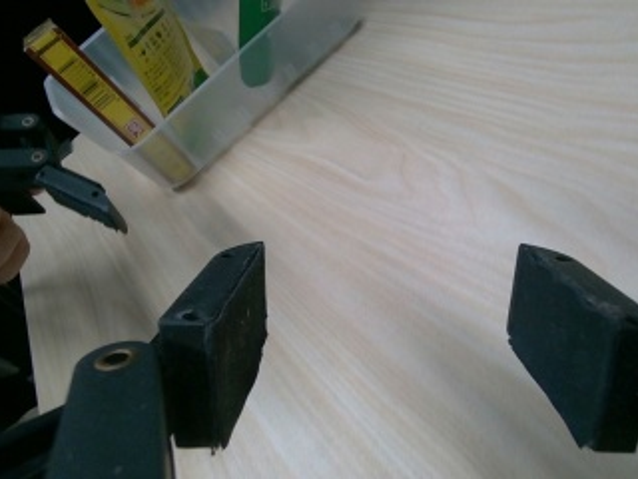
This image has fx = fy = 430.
Of the two, the bin seen at 222,98 and the spot at 489,270, which is closest to the camera? Answer: The spot at 489,270
Find which of the spot at 449,214 and the spot at 64,298 lies farther from the camera. Answer: The spot at 64,298
How far from the spot at 226,46 is the bin seen at 222,98 in mm? Answer: 131 millimetres
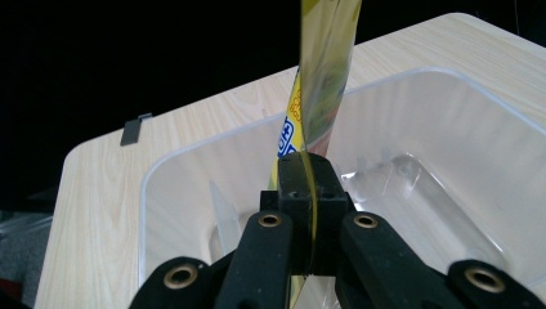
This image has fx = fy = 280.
Of the two, the spot at 122,214 and the bin seen at 452,116, which is closest to the camera? Answer: The bin seen at 452,116
Find which of the spot at 256,92 and the spot at 153,196 lies farther from the camera. Answer: The spot at 256,92
How far from the spot at 256,92 is the bin seen at 452,116 in mm? Answer: 234 millimetres
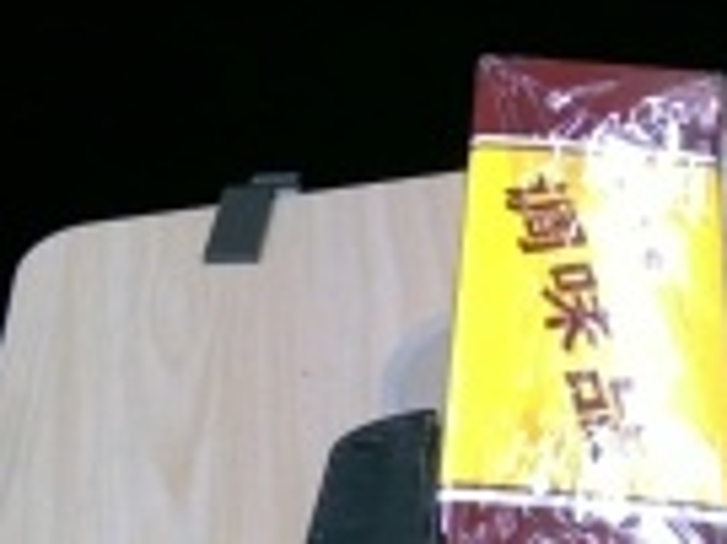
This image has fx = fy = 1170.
Of the two, the spot at 277,201 and the spot at 686,282, which is closest to the camera? Answer: The spot at 686,282
Find which of the spot at 153,228 and the spot at 686,266 lies farther from the camera. Answer: The spot at 153,228
How far from the spot at 686,282 is the spot at 691,363 in mm? Answer: 8 millimetres
